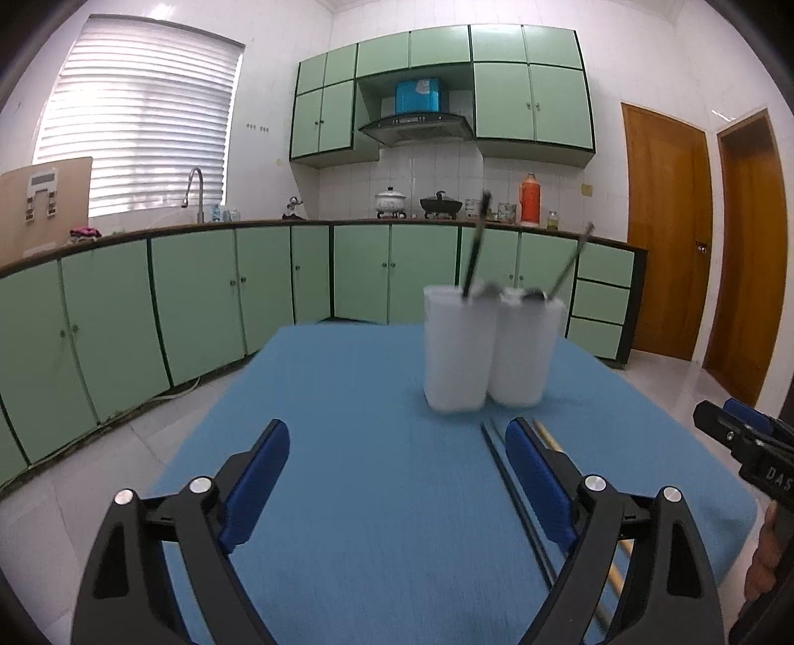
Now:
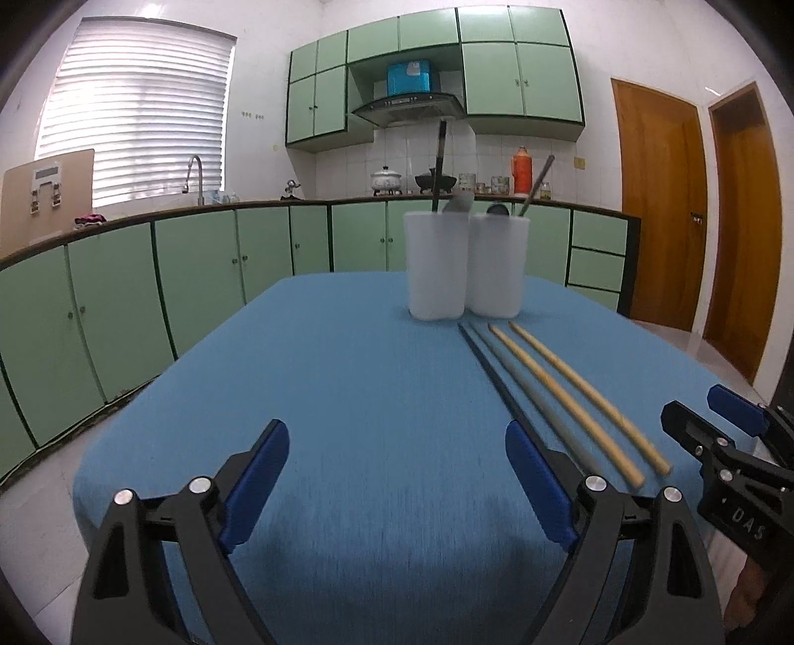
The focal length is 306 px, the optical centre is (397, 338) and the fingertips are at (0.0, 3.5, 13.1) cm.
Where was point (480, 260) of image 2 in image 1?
[507, 350]
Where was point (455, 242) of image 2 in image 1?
[482, 331]
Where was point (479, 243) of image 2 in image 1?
[507, 332]
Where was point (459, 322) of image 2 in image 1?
[481, 421]
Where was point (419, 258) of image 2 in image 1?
[441, 345]
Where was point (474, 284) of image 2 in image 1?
[497, 372]
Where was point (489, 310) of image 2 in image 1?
[510, 398]
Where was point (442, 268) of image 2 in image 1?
[467, 361]
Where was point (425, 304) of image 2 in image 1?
[443, 394]
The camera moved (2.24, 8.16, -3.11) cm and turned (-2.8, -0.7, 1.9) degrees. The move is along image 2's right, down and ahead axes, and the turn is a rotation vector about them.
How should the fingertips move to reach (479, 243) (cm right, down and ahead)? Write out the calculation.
Match in image 1: (507, 332)
Lens distortion: too large to triangulate
Depth by eye ≈ 32.3 cm
Right of the camera ≈ 9.1 cm
Down from the camera ≈ -10.6 cm
Offset = (right, down, depth) − fingertips = (9.1, -10.6, 32.3) − (0.0, 3.5, 13.1) = (9.1, -14.1, 19.2) cm
Would closing now pinch that exact spot? no
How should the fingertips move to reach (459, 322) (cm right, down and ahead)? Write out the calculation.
Match in image 1: (481, 421)
Lens distortion: small
Without the rotation = (481, 421) rotated by (2.8, 0.7, -1.9) degrees = (486, 403)
Shift in y = 403 − 322 = 81 px
Pixels from centre = 403 − 338 = 65 px
Depth = (focal length × move down − pixels from centre × move ahead) / shift = (306 × 8.16 − 65 × (-3.11)) / 81 = (2496.96 − (-202.15)) / 81 = 2699.11 / 81 = 33.3 cm
Right of the camera = (x − centre x) × depth / focal length = (459 − 397) × 33.3 / 306 = 6.7 cm
Down from the camera = (y − centre y) × depth / focal length = (322 − 338) × 33.3 / 306 = -1.7 cm
Offset = (right, down, depth) − fingertips = (6.7, -1.7, 33.3) − (0.0, 3.5, 13.1) = (6.7, -5.2, 20.2) cm
Would closing now pinch that exact spot? no
